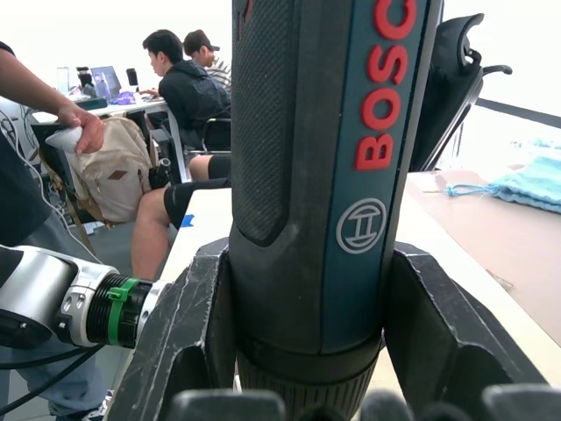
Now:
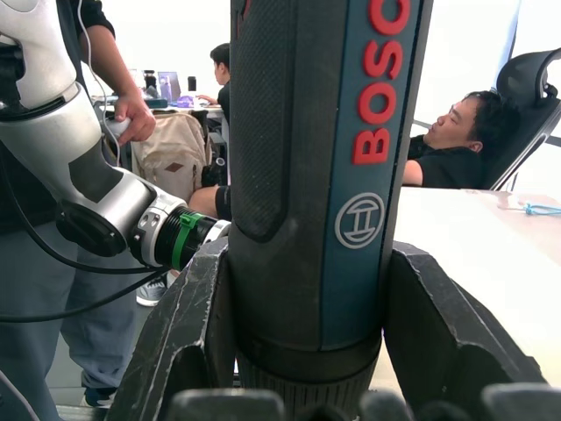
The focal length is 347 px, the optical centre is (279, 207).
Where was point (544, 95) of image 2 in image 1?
[469, 61]
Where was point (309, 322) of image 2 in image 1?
on the gripper
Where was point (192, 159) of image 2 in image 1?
[135, 163]
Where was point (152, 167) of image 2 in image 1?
[93, 179]
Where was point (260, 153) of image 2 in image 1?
on the gripper
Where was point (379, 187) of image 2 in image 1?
on the gripper
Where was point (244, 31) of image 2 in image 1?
on the gripper
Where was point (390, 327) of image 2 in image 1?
on the gripper
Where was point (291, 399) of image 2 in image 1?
on the gripper
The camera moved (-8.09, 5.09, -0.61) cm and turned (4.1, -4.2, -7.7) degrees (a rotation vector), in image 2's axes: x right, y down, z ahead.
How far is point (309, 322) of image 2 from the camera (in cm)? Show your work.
Same point in image 1: it moves with the camera, so can't triangulate
Depth by eye ≈ 7.1 cm
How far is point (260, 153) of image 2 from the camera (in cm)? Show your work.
Same point in image 1: it moves with the camera, so can't triangulate
Depth by eye ≈ 6.2 cm
